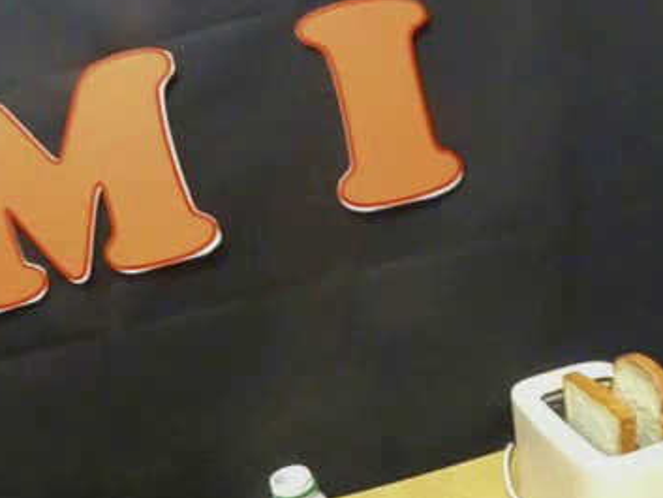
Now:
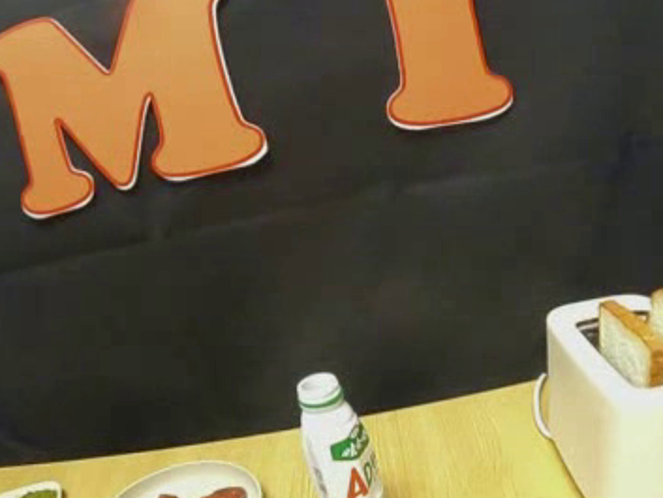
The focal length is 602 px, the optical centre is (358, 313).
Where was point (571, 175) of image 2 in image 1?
[523, 245]
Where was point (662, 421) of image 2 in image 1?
[635, 482]
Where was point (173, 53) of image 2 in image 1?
[122, 140]
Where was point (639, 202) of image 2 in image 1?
[591, 265]
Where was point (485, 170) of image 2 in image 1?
[439, 247]
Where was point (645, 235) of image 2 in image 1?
[601, 303]
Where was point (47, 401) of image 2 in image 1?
[14, 492]
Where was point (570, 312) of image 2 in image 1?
[533, 385]
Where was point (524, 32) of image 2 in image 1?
[471, 103]
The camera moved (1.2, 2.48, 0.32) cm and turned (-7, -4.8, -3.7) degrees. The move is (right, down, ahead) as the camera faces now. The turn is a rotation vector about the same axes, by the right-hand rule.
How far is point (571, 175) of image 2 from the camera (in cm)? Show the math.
Match in image 1: (523, 245)
Lens distortion: too large to triangulate
Depth ≈ 70.6 cm
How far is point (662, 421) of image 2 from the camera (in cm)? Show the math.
Match in image 1: (635, 482)
Lens distortion: too large to triangulate
Depth ≈ 38.6 cm
